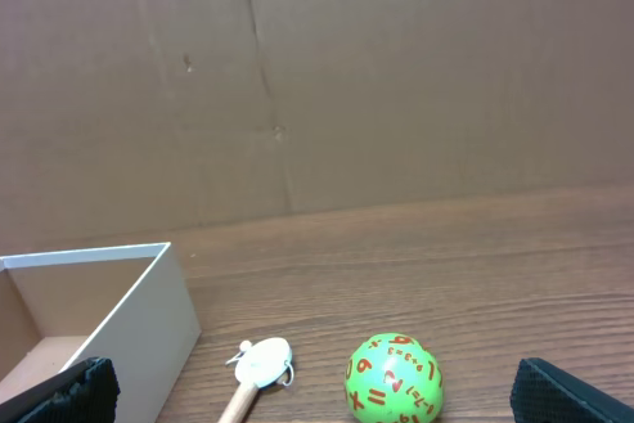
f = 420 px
[INFO] width of the green numbered ball (m): 0.061
[INFO] proximity winner the green numbered ball vs the wooden handle: green numbered ball
